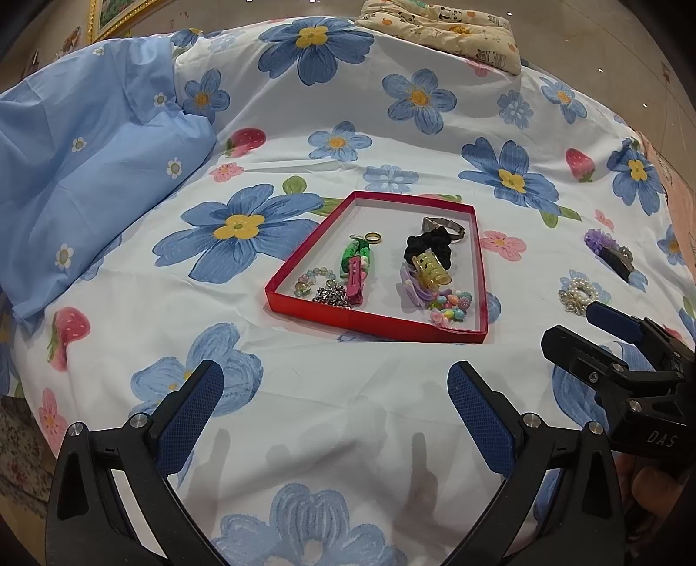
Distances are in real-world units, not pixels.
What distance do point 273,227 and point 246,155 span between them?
0.320 meters

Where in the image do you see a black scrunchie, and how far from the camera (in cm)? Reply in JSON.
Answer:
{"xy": [429, 244], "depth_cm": 32.0}

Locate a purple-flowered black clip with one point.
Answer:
(609,252)

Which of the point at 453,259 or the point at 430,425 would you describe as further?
the point at 453,259

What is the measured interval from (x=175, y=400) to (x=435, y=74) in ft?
2.358

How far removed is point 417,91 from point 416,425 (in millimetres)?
649

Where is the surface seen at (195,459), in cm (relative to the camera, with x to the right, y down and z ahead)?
(-8.3, 10.3, 11.9)

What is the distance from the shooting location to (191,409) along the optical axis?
7.7cm

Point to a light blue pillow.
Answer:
(87,173)

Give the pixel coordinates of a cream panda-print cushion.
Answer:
[452,31]

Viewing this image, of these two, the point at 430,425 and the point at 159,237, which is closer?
the point at 430,425

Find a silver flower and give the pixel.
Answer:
(576, 296)

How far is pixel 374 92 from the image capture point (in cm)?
49.1

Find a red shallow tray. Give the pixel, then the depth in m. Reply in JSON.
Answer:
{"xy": [304, 305], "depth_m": 0.246}

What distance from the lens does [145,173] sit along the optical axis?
42.2cm

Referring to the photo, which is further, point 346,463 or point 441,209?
point 441,209

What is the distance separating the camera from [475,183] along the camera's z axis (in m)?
0.470

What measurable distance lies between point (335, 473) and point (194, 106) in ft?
2.763

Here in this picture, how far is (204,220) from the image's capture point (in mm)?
416

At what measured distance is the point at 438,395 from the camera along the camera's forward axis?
0.488 ft

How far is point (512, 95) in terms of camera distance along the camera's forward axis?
0.443m

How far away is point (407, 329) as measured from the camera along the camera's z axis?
0.706ft

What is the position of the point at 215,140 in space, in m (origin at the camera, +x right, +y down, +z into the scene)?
(-0.323, -0.390, 0.591)
